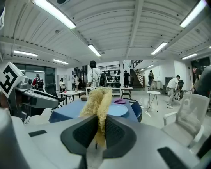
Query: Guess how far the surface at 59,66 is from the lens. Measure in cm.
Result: approx. 416.7 cm
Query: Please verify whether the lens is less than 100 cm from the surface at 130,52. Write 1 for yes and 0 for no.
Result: 0
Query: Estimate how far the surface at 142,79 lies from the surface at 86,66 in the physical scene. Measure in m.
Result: approx. 4.945 m
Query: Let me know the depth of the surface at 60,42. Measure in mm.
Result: approx. 1731 mm
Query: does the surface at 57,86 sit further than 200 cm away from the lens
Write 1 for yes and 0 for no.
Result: 1
